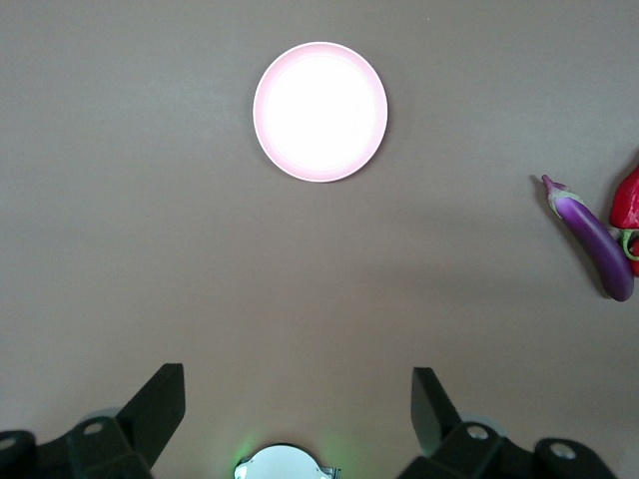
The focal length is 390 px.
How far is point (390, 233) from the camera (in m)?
0.63
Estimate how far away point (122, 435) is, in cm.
10.3
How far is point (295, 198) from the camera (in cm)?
62.3
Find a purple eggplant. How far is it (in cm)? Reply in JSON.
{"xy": [591, 234], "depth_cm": 58.2}
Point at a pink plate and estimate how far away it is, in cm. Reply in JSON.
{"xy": [320, 109], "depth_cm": 58.5}
